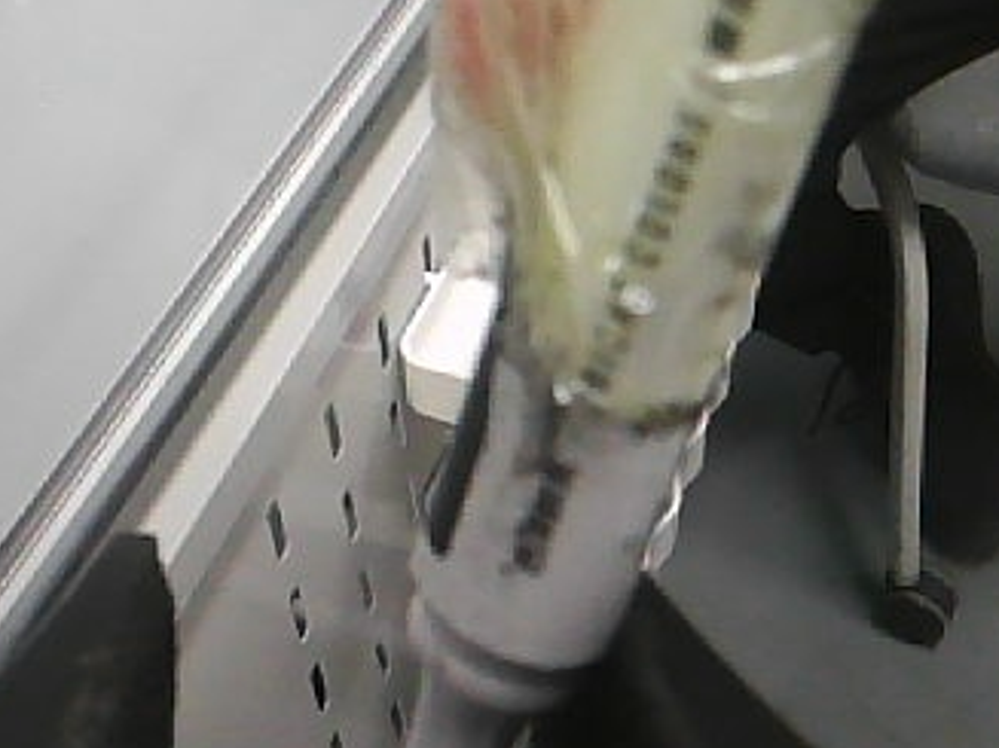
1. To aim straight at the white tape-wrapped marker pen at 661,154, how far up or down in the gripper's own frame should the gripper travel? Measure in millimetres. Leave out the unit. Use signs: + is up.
46
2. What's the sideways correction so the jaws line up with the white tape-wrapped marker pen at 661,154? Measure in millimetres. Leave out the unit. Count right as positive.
16
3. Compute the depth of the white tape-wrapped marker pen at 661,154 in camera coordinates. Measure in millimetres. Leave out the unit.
81
